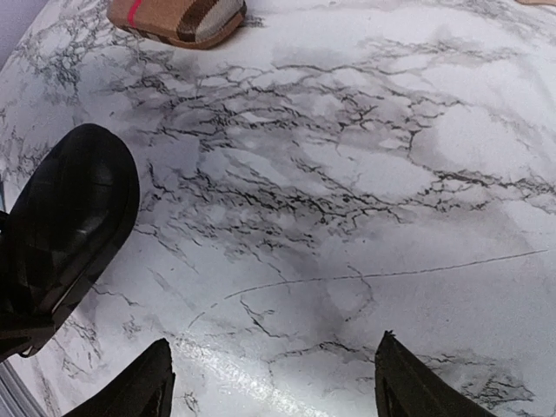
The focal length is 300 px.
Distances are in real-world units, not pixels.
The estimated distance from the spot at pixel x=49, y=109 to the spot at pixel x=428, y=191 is 36.5 cm.
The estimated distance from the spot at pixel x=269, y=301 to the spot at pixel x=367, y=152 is 9.7 cm.
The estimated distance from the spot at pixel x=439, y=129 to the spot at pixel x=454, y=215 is 5.1 cm.
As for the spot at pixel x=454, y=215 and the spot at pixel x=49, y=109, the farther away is the spot at pixel x=49, y=109.
